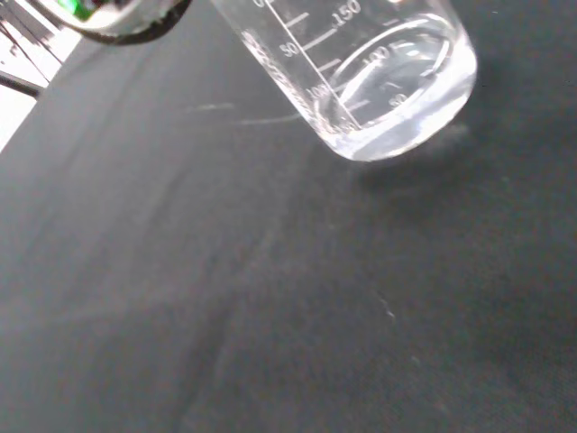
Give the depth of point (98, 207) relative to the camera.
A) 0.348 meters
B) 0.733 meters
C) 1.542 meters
A
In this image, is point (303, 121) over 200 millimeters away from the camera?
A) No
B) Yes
B
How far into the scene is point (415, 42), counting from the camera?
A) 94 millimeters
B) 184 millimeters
B
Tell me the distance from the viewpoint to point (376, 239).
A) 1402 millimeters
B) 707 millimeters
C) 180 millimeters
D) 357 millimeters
C
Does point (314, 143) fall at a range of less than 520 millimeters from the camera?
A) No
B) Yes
B
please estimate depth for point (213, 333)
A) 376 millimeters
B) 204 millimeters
B
